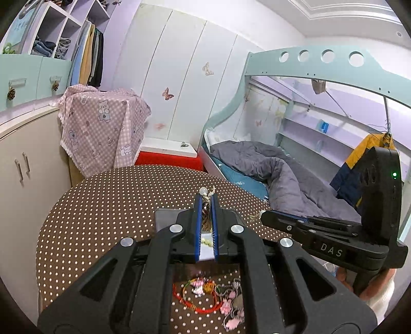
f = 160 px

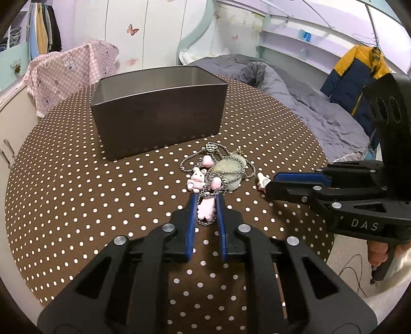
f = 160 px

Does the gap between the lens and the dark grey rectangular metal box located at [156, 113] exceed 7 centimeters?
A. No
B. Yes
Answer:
B
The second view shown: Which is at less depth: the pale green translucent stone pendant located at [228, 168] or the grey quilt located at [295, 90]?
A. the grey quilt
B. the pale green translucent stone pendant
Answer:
B
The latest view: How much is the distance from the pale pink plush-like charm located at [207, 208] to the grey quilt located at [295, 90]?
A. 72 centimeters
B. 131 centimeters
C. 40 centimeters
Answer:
B
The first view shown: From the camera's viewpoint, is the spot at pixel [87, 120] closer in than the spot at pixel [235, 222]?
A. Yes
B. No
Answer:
B
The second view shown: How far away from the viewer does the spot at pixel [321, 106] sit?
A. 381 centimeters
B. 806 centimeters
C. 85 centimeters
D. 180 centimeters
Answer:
C
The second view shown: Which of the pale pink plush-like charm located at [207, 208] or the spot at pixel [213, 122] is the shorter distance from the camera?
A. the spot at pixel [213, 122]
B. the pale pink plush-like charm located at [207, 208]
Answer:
B
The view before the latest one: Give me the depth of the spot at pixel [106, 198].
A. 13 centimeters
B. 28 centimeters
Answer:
B
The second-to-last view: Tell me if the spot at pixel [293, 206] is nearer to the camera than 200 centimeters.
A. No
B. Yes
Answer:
B
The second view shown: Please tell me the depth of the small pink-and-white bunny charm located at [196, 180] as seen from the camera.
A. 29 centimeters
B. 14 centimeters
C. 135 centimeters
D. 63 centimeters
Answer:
B
